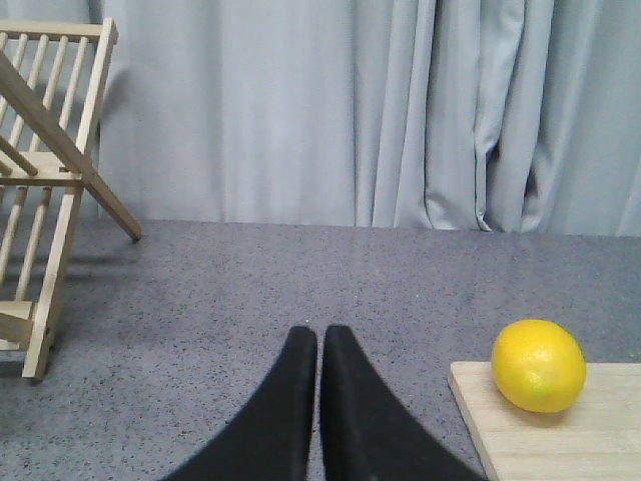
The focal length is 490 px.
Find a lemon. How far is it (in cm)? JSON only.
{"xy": [538, 365], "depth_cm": 35.2}
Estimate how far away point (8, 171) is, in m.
0.449
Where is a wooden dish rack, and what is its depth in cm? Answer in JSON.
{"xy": [45, 190], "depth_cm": 47.9}
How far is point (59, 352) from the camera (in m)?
0.446
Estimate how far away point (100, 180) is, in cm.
50.8
